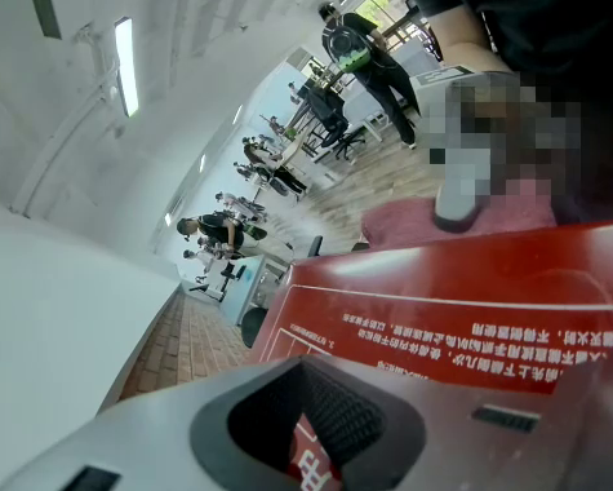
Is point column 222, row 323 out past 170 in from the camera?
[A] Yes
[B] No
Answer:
[B]
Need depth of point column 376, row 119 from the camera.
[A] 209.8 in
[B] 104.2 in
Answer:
[B]
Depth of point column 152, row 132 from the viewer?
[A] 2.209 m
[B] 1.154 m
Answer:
[A]
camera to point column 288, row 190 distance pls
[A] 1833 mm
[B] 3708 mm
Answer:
[B]
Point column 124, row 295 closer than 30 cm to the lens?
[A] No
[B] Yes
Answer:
[A]
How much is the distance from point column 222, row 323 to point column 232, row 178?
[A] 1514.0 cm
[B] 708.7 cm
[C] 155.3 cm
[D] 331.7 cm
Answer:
[D]
